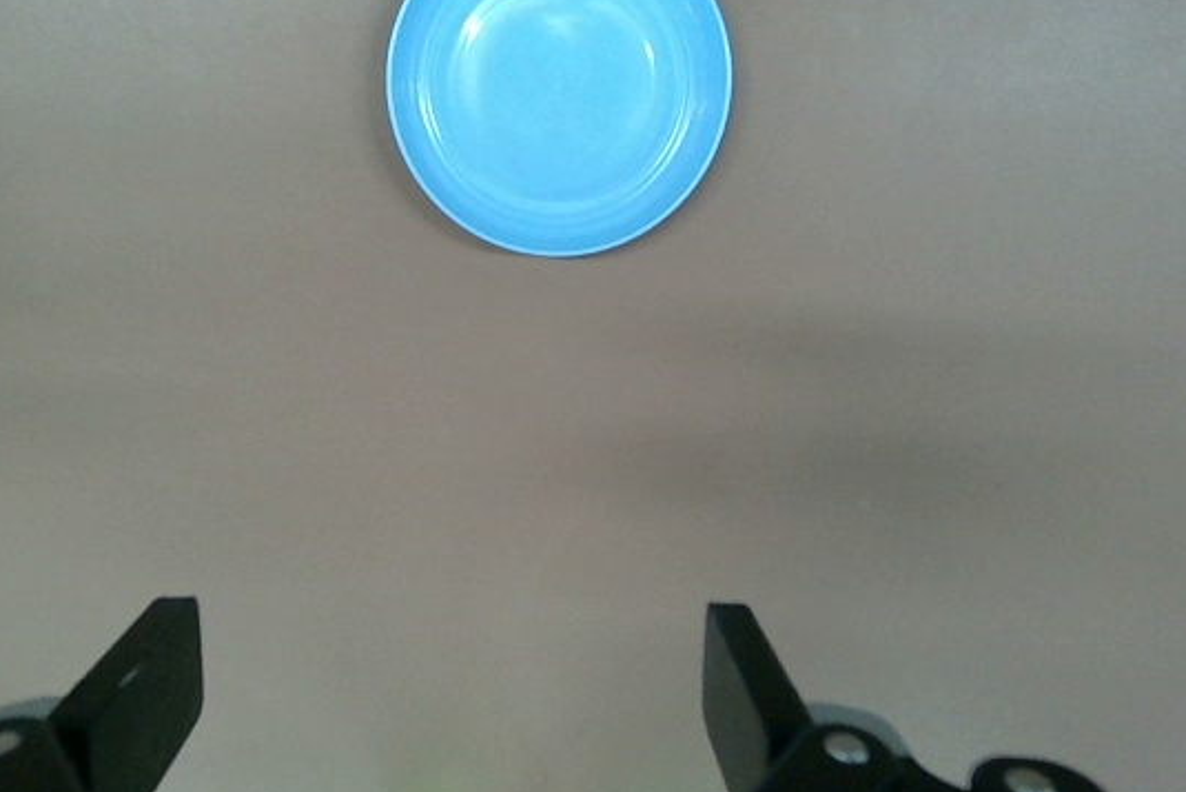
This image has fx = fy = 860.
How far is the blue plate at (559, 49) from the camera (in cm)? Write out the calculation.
Actual span ≈ 19.9 cm
Opposite edges: (389, 77), (730, 77)
Span in pixels = 730 − 389 = 341 px
Distance = focal length × actual span / span in pixels = 860 × 19.9 / 341 = 50.2 cm
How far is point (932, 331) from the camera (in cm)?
55.1
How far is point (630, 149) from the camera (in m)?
0.517
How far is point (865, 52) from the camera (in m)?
0.513
